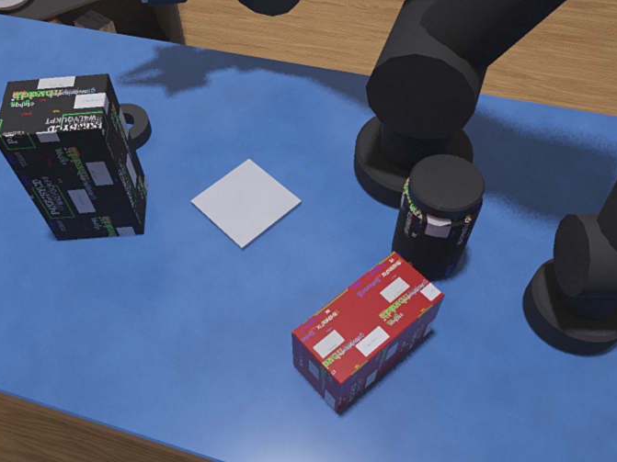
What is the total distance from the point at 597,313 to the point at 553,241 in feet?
0.382

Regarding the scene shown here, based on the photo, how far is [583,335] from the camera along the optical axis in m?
0.525

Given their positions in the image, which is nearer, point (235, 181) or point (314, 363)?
point (314, 363)

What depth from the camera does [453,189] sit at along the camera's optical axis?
510mm

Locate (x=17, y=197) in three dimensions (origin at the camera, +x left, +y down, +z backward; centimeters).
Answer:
(33.3, -3.9, -65.2)

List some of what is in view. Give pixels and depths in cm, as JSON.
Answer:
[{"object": "jar", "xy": [438, 214], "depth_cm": 50.5}, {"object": "box", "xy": [365, 330], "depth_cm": 48.3}, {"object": "tile", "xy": [245, 204], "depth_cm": 63.8}]

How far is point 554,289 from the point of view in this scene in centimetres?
54.8

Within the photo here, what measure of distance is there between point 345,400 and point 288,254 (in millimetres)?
167

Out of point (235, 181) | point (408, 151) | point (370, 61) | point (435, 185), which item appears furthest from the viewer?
point (370, 61)

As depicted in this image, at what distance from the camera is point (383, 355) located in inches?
19.50

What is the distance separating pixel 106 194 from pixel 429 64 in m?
0.321

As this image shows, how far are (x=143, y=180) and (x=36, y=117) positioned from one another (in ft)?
0.531

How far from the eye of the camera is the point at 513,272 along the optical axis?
60.0 centimetres

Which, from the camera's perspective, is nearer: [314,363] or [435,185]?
[314,363]

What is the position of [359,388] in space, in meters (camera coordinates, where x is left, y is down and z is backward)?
(-0.043, 0.136, -0.512)

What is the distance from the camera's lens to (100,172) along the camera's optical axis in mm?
534

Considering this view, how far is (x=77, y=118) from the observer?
1.625 ft

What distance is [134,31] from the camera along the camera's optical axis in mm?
1922
